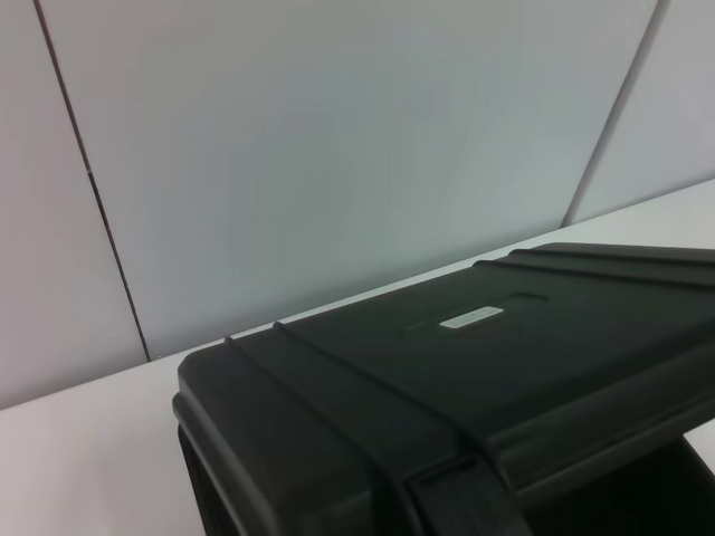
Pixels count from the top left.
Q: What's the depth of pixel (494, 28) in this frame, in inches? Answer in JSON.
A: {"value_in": 17.5}
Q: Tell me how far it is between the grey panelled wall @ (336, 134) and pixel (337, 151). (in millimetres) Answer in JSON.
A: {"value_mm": 14}
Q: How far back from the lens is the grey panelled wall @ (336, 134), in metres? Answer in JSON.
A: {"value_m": 0.446}
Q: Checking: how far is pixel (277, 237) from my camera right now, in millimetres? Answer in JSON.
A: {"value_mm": 491}
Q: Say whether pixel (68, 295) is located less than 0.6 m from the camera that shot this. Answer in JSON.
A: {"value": true}
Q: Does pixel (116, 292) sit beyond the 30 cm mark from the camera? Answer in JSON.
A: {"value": true}
